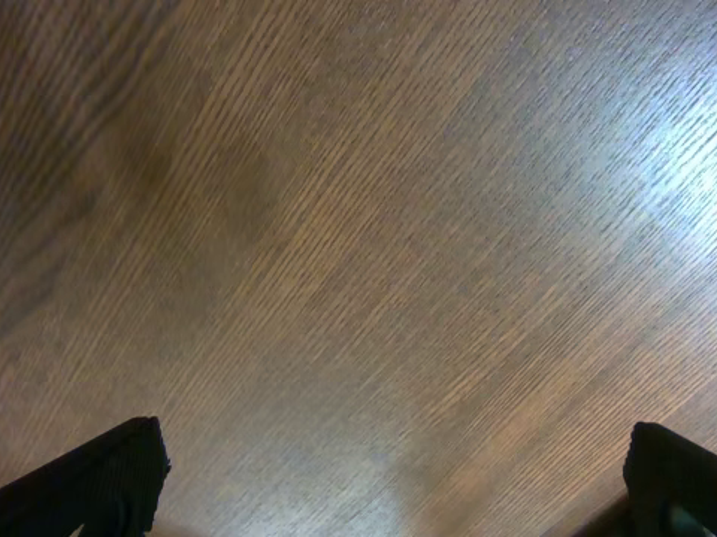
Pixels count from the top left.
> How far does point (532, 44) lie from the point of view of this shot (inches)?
I'd estimate 6.9 inches.
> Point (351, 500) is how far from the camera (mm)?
About 275 millimetres from the camera.
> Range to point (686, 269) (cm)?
20.8 centimetres from the camera.
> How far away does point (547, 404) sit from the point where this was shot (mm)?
242 millimetres.
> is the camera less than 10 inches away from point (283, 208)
yes
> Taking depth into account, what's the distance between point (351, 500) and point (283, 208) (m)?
0.174 metres
